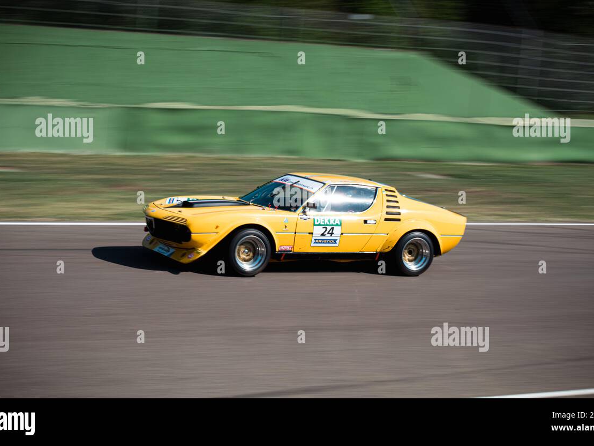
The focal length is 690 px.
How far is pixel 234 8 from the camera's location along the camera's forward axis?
1987 centimetres

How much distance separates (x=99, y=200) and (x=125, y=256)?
155 inches

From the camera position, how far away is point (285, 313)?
6.99 m

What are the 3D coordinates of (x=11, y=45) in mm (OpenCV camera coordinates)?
(-7597, -4725, 18369)

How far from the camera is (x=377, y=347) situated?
6241mm

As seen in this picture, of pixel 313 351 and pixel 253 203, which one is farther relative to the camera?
pixel 253 203

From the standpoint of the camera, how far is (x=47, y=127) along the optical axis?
48.8 feet

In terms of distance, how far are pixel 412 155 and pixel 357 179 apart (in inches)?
326

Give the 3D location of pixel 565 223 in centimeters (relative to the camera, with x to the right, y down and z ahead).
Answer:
(501, 1, 1278)

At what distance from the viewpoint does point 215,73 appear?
63.8 ft

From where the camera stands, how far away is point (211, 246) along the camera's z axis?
775 centimetres

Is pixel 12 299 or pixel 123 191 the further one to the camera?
pixel 123 191

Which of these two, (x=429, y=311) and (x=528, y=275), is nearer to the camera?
(x=429, y=311)

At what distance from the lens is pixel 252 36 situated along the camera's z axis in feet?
64.6

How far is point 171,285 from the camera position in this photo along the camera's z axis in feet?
25.0

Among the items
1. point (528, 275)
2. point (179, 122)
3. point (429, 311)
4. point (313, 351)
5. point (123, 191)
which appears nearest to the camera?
point (313, 351)

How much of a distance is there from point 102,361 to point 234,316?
5.16ft

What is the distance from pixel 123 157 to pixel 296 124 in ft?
13.2

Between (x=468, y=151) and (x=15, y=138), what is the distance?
1056 cm

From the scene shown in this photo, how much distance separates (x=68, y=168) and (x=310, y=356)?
9946 millimetres

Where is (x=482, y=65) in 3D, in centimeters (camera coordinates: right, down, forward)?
(531, -451, 1962)

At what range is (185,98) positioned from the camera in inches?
748

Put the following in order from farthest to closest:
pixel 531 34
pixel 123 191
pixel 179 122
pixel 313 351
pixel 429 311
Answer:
pixel 531 34 > pixel 179 122 > pixel 123 191 > pixel 429 311 > pixel 313 351
